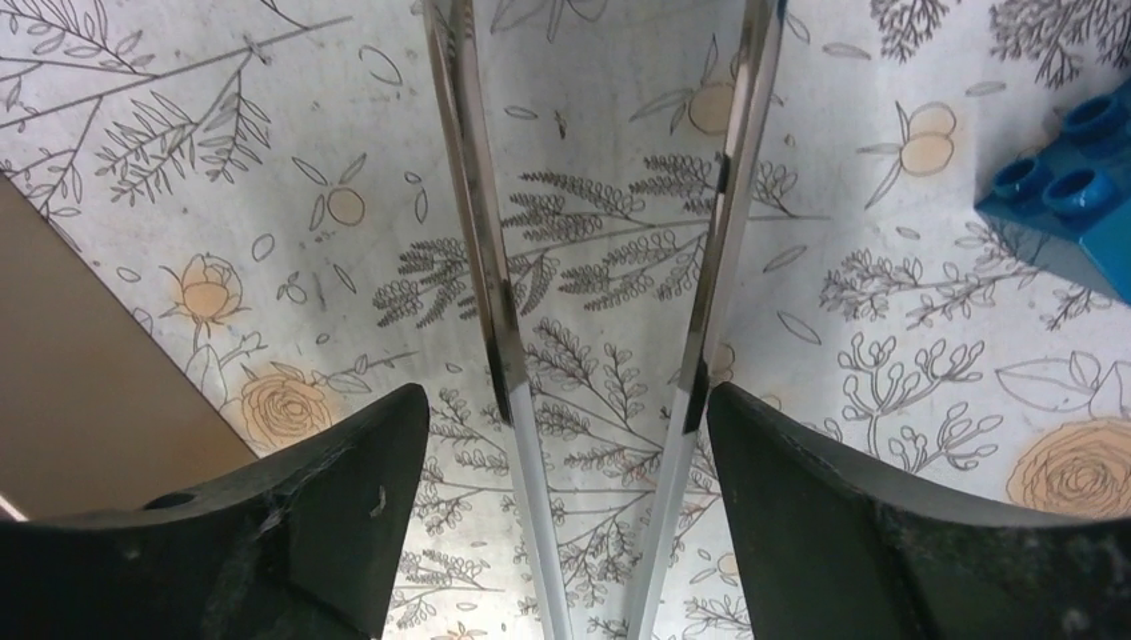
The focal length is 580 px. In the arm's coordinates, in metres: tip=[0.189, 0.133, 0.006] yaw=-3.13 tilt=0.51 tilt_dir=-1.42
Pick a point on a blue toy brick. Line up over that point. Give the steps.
Blue toy brick: pixel (1054, 207)
Where the gripper would land: (569, 387)
Offset right in the picture: about 0.093 m
Offset up in the picture: about 0.052 m
Picture right, in the arm's axes = (cos(yaw), sin(yaw)) = (cos(-3.13), sin(-3.13)) = (-1.000, -0.012)
Picture up, in the arm's axes = (-sin(yaw), cos(yaw)) = (0.012, -1.000)
Move = offset right * picture right + offset up * picture up = 0.093 * (-1.000, -0.012) + 0.052 * (0.012, -1.000) = (-0.092, -0.053) m
Target = tip + move = (0.189, 0.133) + (-0.092, -0.053) = (0.097, 0.080) m
Distance to move = sqrt((-0.092)^2 + (-0.053)^2) = 0.106 m
Lined up before the move (within 0.02 m)? 0.106 >= 0.02, so no
